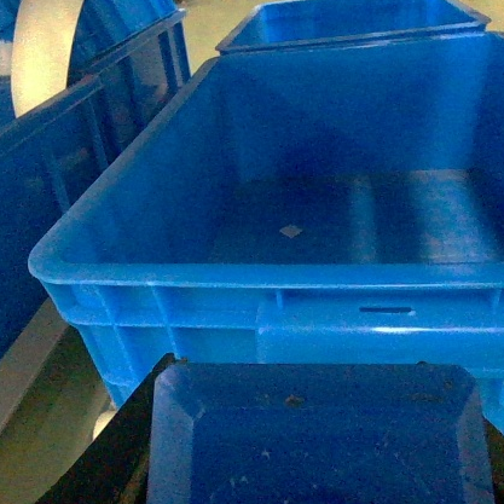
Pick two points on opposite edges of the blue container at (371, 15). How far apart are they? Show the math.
Physical size ≈ 32.3 cm
Edge pixels: (234, 29), (467, 6)
Size in the image = √((467 - 234)² + (29 - 6)²) = 234 px
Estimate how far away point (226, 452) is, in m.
0.06
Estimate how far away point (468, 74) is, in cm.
52.5
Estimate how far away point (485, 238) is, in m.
0.47
